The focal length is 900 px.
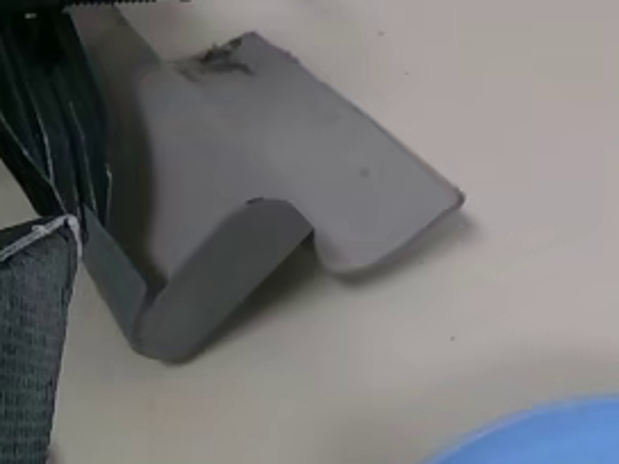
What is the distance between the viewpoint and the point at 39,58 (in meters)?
0.265

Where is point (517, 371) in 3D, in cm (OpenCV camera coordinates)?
(6.5, 4.4, 28.2)

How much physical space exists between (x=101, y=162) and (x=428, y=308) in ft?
0.379

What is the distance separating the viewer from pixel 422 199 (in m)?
0.319

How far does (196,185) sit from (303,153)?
77 millimetres

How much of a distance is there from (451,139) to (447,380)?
4.77 inches

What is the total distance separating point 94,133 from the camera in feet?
0.865

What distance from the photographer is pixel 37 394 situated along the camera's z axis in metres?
0.088

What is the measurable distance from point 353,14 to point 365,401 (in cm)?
22.6

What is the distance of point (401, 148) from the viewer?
335mm

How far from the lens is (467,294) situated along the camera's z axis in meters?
0.302

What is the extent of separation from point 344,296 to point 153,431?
7.8cm

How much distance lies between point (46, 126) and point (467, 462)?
0.494 feet

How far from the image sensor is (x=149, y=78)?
0.303m

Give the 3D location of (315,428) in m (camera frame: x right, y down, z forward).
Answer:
(0.002, 0.057, 0.260)

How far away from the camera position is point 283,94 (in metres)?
0.356

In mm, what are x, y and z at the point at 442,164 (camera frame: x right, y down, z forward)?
(52, -27, 350)

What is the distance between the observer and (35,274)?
8.9 centimetres
